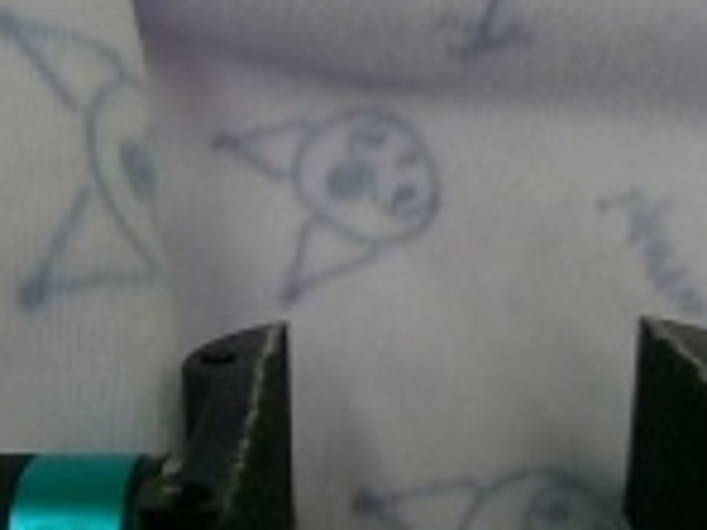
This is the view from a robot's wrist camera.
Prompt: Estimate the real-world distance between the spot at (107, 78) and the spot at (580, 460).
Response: It comes to 7.4 centimetres.

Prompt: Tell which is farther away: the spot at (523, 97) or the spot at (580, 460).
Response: The spot at (523, 97) is further away.

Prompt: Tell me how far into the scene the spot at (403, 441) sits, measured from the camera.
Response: Depth: 12.1 centimetres.

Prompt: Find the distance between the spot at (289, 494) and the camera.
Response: The spot at (289, 494) sits about 9.7 centimetres away.

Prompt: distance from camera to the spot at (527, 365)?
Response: It's about 12.6 centimetres away.

